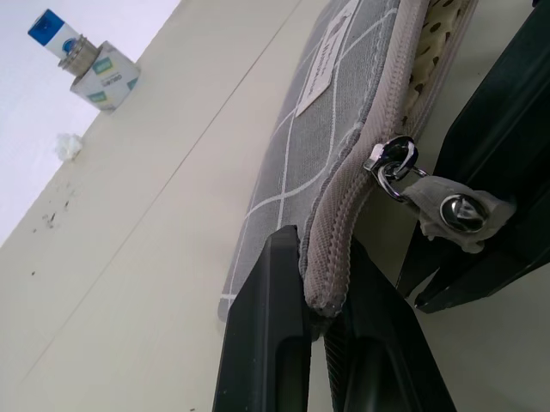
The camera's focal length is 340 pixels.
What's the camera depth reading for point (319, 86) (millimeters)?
The camera sees point (319, 86) at a depth of 134 mm.
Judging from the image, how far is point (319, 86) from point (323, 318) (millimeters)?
The vector from point (319, 86) to point (323, 318) has a length of 99 mm.
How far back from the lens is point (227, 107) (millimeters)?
In camera coordinates, point (227, 107) has a depth of 305 mm.
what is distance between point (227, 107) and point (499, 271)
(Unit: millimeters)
A straight line from point (227, 107) to point (499, 271) would be 271 mm long.
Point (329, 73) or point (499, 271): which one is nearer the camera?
Comparing how far point (329, 73) and point (499, 271) are from the camera, the nearer is point (499, 271).
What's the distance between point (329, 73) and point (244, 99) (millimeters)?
A string stretched from point (329, 73) to point (244, 99) would measure 177 mm.
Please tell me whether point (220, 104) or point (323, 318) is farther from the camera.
Depth comparison of point (220, 104) and point (323, 318): the farther is point (220, 104).
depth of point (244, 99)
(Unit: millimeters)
From where the picture was taken, point (244, 99) is about 294 mm away.
